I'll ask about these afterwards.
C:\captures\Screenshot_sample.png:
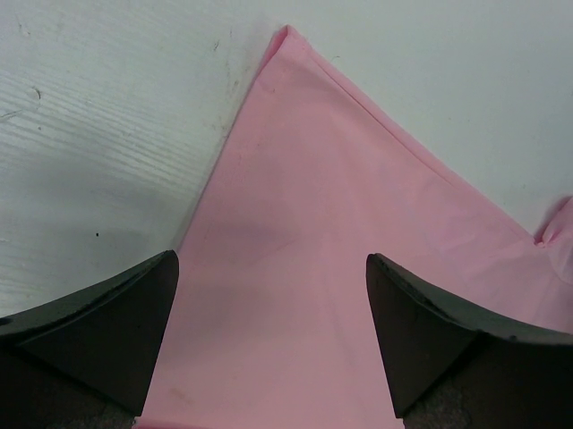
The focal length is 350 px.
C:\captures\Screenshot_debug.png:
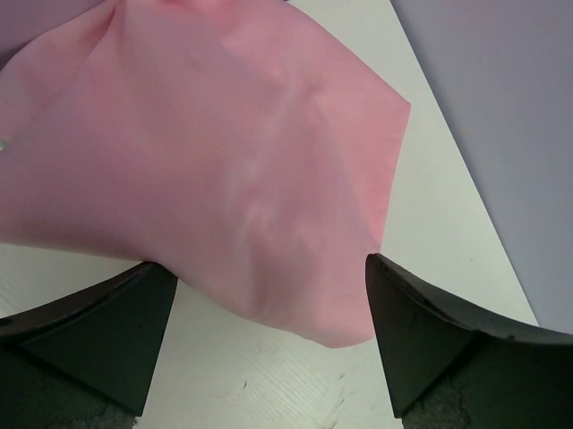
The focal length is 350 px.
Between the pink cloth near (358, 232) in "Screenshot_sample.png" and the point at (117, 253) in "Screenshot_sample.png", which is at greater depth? the pink cloth near (358, 232) in "Screenshot_sample.png"
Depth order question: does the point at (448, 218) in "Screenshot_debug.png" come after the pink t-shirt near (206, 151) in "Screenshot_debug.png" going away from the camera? yes
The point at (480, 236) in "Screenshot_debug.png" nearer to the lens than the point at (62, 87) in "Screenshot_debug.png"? no
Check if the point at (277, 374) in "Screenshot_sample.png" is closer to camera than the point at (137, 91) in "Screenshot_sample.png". no
